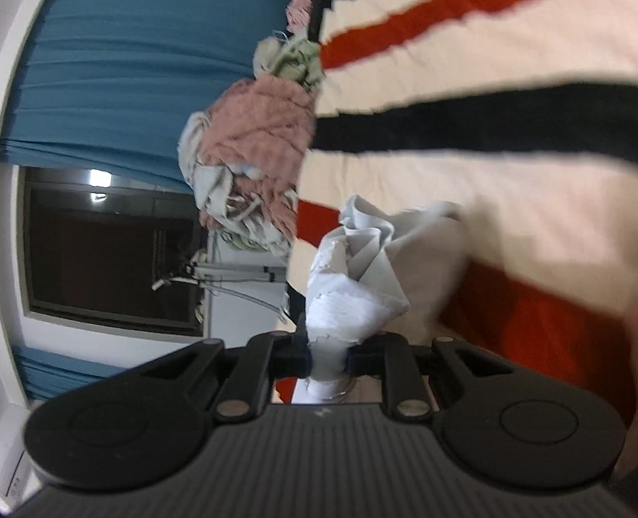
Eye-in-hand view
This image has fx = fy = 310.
Input: Based on this photo, what's the distance between the point at (559,361) and the point at (124,172)?
A: 6.69 meters
B: 1.84 meters
C: 12.76 meters
D: 3.51 meters
Output: B
Input: From the viewpoint of this shot, is the point at (559,361) under 0.07 meters away?
A: Yes
B: No
Output: B
Input: Could you check which is nearer to the camera, the point at (380,178) or the point at (140,124)?
A: the point at (380,178)
B: the point at (140,124)
Output: A
Input: What distance is the point at (404,161) from the camera at?
A: 0.09 meters
B: 0.19 meters
C: 0.84 meters
D: 0.40 meters
Output: D
Input: Tell me if the point at (132,61) is beyond 3 meters from the camera.
A: No
B: Yes
Output: A
Input: Of the point at (272,157) and the point at (124,172), which has the smaller depth?
A: the point at (272,157)
B: the point at (124,172)
Output: A
Input: Taking depth into account, what's the distance between the point at (140,124) and the point at (132,61)?
A: 0.95 meters
B: 0.62 meters
C: 0.40 meters
D: 0.26 meters
Output: C
